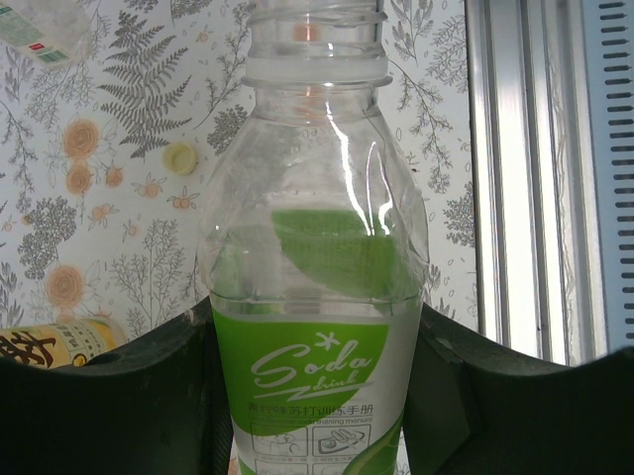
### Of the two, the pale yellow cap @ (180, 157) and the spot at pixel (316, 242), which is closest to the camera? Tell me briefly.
The spot at pixel (316, 242) sits closer.

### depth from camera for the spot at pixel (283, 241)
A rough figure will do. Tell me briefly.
Somewhere near 80 millimetres.

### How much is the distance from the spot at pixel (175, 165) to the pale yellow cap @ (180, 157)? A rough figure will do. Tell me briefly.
Estimated: 9 millimetres.

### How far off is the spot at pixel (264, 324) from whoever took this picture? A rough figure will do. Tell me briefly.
Looks like 85 millimetres.

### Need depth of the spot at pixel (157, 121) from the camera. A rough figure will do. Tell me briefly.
The spot at pixel (157, 121) sits about 374 millimetres away.

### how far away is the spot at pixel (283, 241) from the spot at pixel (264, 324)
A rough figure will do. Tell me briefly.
19 millimetres or so.

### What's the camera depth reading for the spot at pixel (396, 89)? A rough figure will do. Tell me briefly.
Depth: 338 millimetres.

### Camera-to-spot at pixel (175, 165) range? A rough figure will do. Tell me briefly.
366 millimetres, roughly.

